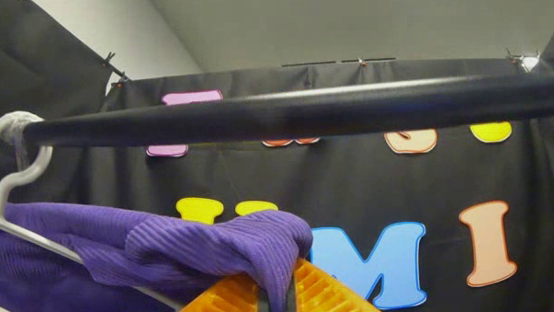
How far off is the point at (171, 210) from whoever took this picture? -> 876 millimetres
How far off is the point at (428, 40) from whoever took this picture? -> 2082 millimetres
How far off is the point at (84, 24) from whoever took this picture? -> 1221 millimetres
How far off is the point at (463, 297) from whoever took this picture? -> 590 millimetres
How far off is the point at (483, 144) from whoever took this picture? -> 781 millimetres
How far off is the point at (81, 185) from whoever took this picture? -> 941 millimetres
